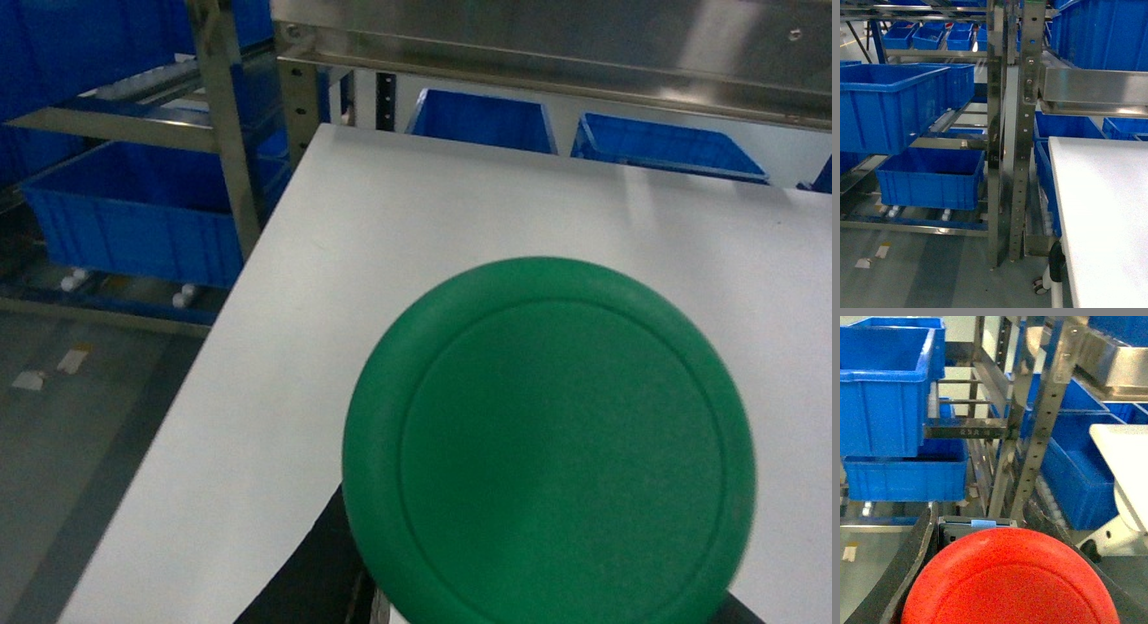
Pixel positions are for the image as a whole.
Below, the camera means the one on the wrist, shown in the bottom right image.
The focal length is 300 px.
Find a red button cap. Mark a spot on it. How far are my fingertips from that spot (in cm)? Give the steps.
Where the fingertips would meet: pixel (977, 520), depth ≈ 10.0 cm
Red button cap: pixel (1008, 579), depth ≈ 6.2 cm
Ahead = object depth − fingertip depth = 6.2 − 10.0 = -3.8 cm
Right of the fingertips ≈ 0.3 cm
Down from the fingertips ≈ 0.4 cm
Total distance = √(ahead² + right² + down²) = √((-3.8)² + 0.3² + 0.4²) = 3.8 cm
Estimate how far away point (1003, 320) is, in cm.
114.4
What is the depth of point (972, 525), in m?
0.098
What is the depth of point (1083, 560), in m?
0.065
